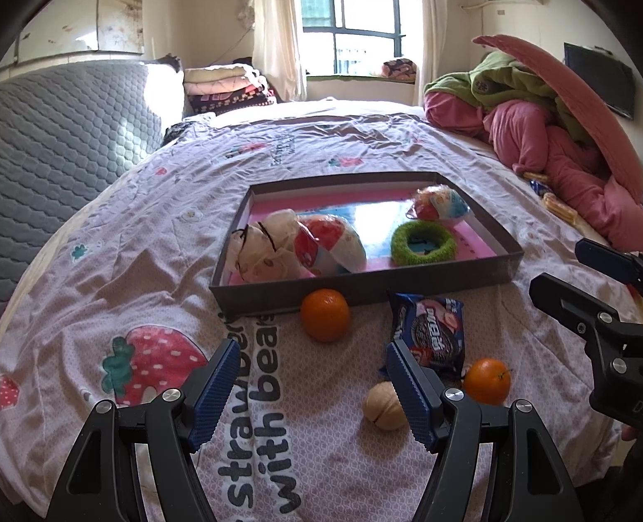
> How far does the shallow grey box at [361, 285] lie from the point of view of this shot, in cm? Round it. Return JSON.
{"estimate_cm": 20}
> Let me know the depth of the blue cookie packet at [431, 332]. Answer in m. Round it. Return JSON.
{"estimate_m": 0.16}
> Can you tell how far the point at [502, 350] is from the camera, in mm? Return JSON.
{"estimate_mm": 163}
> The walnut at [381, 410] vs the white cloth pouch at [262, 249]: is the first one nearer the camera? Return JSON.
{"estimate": true}
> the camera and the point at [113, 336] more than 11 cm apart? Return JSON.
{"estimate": true}
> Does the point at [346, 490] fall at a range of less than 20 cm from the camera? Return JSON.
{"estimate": true}
